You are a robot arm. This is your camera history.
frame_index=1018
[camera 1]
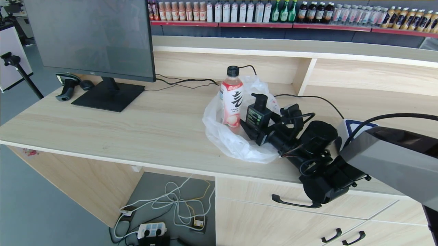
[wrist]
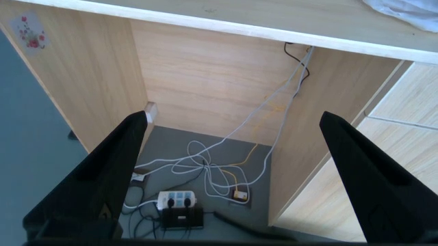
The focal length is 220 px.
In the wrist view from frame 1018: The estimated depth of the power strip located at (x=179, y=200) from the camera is 111.8 centimetres.
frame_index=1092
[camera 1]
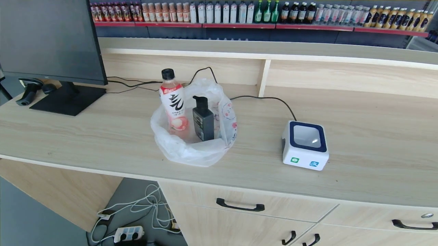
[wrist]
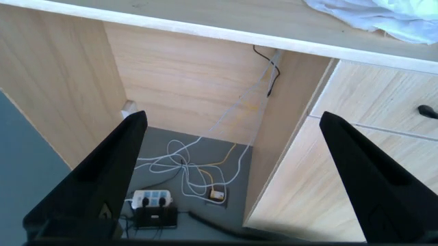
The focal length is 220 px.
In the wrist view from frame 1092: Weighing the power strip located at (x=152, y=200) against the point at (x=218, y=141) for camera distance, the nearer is the power strip located at (x=152, y=200).
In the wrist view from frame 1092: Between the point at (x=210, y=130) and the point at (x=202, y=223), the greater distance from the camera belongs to the point at (x=210, y=130).
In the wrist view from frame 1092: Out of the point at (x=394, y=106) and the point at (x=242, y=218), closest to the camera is the point at (x=394, y=106).
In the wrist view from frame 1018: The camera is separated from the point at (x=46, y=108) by 133.3 centimetres.
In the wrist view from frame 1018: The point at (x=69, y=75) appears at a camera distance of 63.0 centimetres.
